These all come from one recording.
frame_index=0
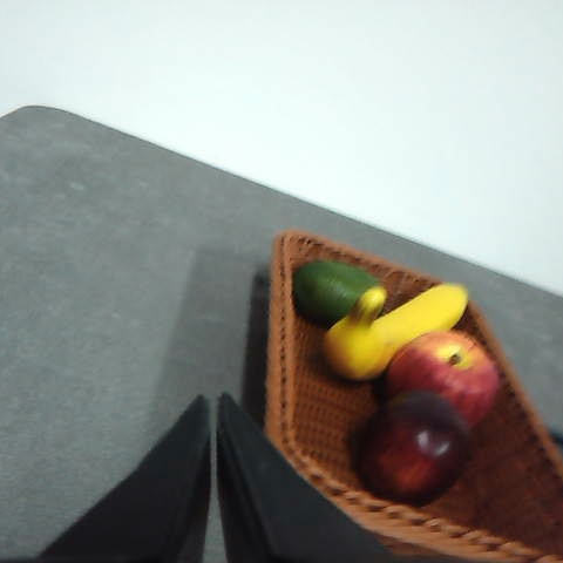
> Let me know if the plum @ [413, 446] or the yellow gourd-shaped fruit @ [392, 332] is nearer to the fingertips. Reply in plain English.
the plum
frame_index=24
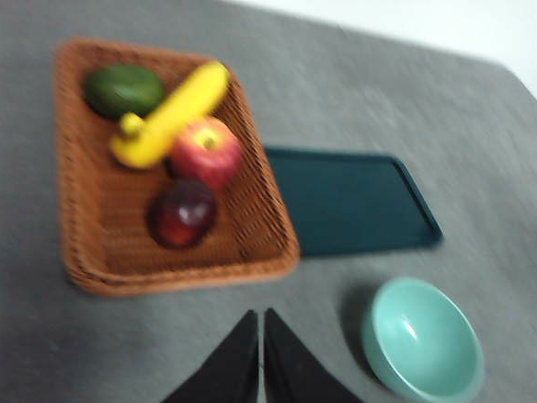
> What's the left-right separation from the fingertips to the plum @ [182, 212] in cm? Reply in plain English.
6.8cm left.
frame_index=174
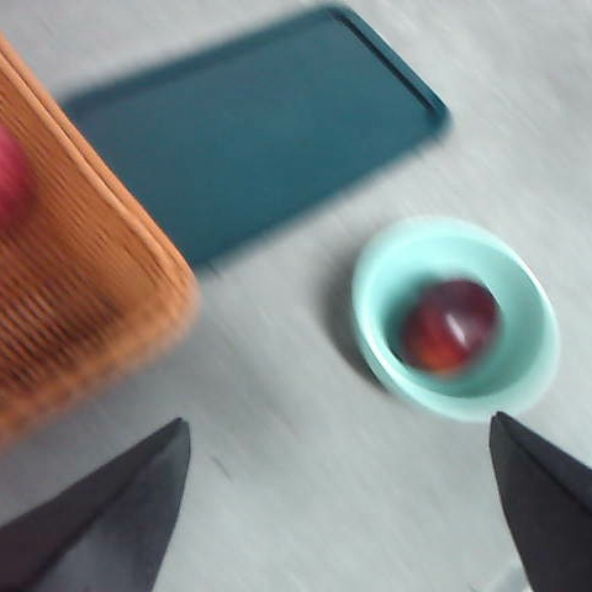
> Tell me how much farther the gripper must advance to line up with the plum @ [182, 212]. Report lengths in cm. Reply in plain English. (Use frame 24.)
22.8cm ahead.
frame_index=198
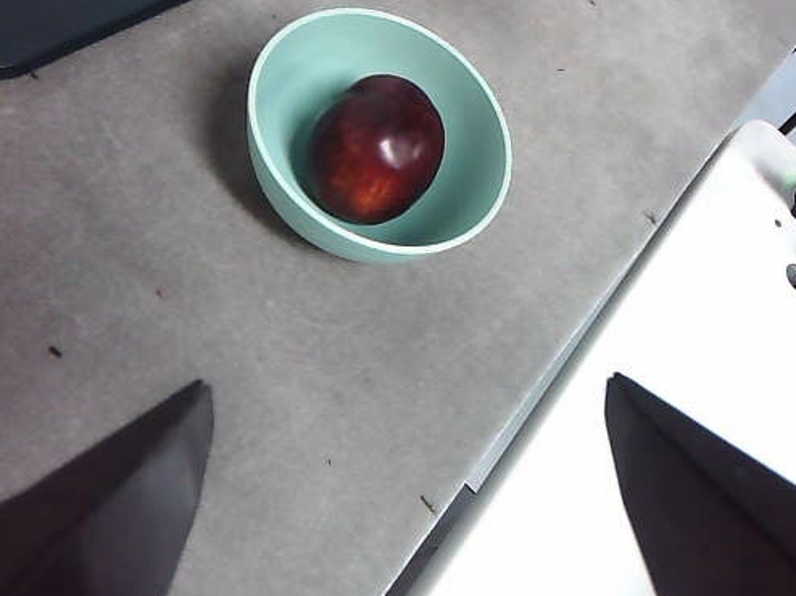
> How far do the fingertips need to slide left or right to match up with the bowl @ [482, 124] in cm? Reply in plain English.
3.2cm right or so.
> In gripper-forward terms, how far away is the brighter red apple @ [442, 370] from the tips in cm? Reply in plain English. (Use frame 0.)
20.7cm or so.
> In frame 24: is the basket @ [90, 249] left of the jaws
Yes.
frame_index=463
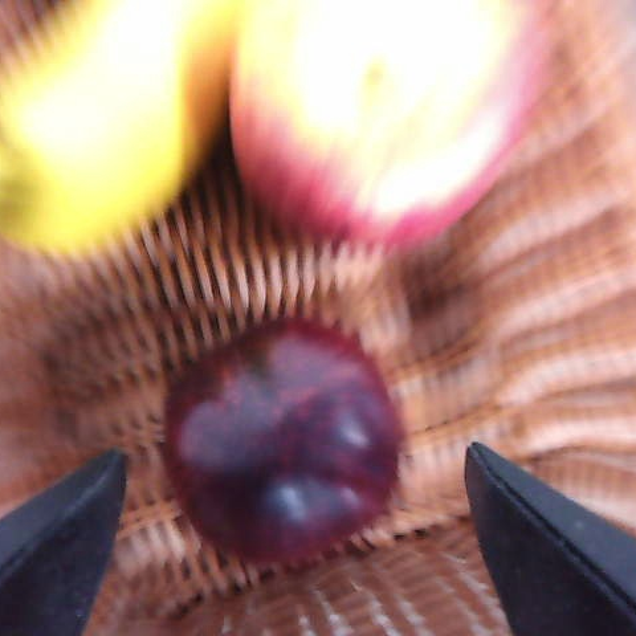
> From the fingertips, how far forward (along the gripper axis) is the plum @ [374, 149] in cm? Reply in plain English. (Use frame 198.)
19.4cm ahead.
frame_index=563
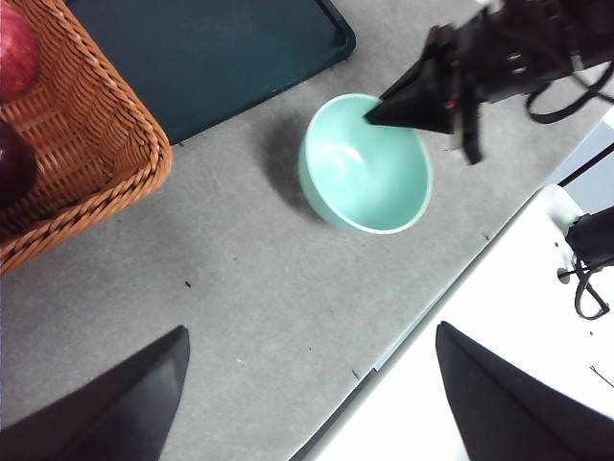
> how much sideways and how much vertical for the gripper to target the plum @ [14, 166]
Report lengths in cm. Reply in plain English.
Shift it 18.5cm left and 1.4cm up.
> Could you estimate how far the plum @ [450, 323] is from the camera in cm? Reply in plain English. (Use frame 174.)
Estimated at 31.7cm.
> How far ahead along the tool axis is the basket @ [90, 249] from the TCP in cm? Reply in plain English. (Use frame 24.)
The basket @ [90, 249] is 19.7cm ahead.
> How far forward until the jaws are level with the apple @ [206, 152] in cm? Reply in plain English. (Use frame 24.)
Around 28.9cm forward.
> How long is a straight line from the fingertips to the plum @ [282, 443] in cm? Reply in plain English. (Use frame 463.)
It measures 1.0cm.
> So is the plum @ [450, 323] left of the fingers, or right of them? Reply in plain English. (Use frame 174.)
Right.
